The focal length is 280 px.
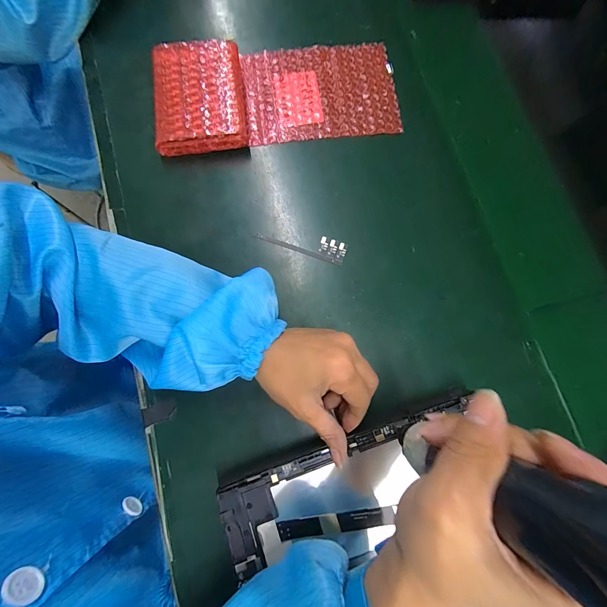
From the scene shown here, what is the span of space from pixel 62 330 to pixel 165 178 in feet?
0.62

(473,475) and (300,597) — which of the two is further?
(300,597)

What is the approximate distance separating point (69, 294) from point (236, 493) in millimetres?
216

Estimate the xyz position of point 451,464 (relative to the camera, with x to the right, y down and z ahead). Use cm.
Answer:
(6.6, 7.1, 12.6)

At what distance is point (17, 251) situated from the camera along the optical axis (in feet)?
0.64

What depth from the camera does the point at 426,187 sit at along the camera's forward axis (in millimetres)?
321

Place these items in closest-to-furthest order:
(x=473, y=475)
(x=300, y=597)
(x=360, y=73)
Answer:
(x=473, y=475) → (x=300, y=597) → (x=360, y=73)

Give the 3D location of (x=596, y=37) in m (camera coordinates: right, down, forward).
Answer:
(0.415, -0.378, 0.401)

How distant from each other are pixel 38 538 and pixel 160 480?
0.09 meters

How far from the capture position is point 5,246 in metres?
0.19

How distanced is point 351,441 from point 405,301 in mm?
146

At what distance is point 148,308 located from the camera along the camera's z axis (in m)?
0.23

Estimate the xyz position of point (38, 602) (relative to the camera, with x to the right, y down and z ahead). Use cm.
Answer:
(-14.9, 16.8, 15.9)

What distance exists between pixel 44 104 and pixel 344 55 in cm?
47.7

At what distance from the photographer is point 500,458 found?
0.12 m

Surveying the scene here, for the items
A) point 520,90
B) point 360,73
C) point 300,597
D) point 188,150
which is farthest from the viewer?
point 520,90

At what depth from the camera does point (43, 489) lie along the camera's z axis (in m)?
0.21

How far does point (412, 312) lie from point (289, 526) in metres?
0.22

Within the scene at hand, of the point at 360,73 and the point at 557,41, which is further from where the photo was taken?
the point at 557,41

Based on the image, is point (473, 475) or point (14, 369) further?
point (14, 369)

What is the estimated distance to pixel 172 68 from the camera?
0.31m

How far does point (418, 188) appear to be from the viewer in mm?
320

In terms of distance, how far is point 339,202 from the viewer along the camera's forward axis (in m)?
0.31
